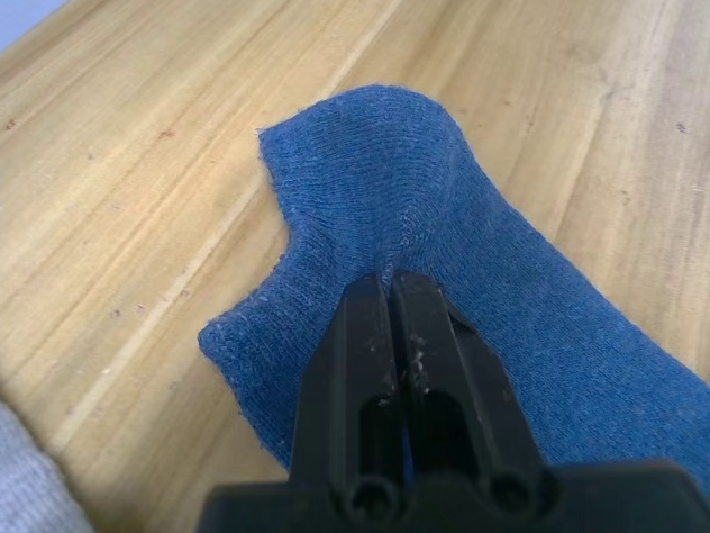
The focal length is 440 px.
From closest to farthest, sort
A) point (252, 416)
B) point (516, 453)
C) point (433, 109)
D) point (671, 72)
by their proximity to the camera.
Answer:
point (516, 453) → point (252, 416) → point (433, 109) → point (671, 72)

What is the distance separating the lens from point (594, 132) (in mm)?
166

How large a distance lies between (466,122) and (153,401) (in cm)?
14.6

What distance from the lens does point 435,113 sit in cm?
12.7

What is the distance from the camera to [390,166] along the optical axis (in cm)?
11.7

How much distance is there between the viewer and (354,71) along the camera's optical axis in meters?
0.187

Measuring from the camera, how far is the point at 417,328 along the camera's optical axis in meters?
0.075

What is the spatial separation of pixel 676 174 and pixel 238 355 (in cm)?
16.1

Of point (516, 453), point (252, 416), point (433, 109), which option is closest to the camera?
point (516, 453)

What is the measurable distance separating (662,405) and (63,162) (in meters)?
0.204

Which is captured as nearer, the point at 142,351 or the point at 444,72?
the point at 142,351

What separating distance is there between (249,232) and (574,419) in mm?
110

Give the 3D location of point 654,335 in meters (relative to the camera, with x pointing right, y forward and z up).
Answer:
(0.090, 0.131, -0.021)

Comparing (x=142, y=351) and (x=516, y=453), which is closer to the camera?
(x=516, y=453)

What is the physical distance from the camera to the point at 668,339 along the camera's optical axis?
13.0cm

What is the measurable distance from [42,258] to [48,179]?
3.4 centimetres

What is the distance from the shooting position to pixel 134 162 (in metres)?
0.165

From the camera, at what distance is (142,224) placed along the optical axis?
0.152m

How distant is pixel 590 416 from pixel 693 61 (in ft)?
0.562

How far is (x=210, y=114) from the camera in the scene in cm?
17.9

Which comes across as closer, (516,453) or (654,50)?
(516,453)

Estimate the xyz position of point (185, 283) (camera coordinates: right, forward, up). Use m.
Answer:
(-0.055, 0.143, -0.006)

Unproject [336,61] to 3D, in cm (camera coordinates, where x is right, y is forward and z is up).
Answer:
(-0.8, 19.0, 8.9)
